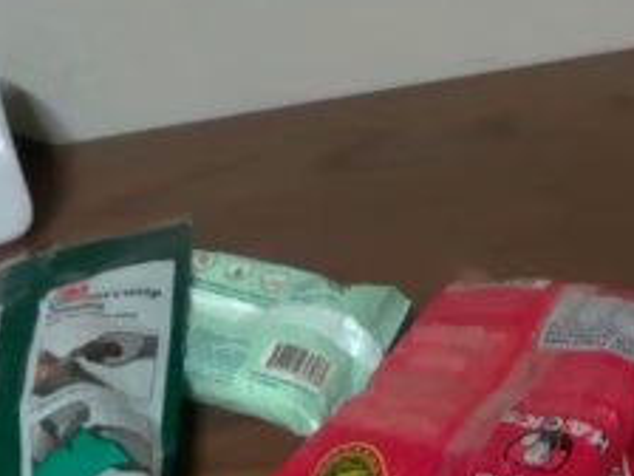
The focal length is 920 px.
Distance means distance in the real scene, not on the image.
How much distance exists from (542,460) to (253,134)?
0.356 metres

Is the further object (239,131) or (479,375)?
(239,131)

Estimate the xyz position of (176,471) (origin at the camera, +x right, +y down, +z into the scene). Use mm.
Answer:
(-53, 88, 341)

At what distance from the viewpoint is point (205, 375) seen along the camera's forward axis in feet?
1.191

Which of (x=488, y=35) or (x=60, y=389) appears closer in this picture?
(x=60, y=389)

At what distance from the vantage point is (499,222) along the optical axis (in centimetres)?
45.8

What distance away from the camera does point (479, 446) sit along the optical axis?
0.926 feet

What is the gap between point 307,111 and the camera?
0.602 m

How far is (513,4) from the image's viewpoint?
59.1 cm

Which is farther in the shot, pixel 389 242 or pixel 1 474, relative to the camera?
pixel 389 242

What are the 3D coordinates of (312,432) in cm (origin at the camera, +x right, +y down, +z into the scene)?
(-0.3, 7.2, 34.1)

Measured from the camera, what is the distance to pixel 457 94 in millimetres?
591

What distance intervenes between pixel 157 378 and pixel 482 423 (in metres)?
0.128

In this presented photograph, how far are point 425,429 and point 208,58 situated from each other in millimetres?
366

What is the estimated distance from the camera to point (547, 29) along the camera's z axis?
600 millimetres

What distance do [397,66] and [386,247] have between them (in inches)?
7.67

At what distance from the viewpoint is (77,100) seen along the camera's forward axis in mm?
609

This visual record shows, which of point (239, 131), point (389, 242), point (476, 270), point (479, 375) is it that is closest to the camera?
point (479, 375)

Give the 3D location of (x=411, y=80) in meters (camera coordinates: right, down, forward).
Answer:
(0.060, -0.103, 0.613)

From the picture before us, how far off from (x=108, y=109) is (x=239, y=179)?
13.3 cm

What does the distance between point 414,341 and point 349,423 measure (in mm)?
49

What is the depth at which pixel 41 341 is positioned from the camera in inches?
14.46

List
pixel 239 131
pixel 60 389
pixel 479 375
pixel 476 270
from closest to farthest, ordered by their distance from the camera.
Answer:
pixel 479 375, pixel 60 389, pixel 476 270, pixel 239 131
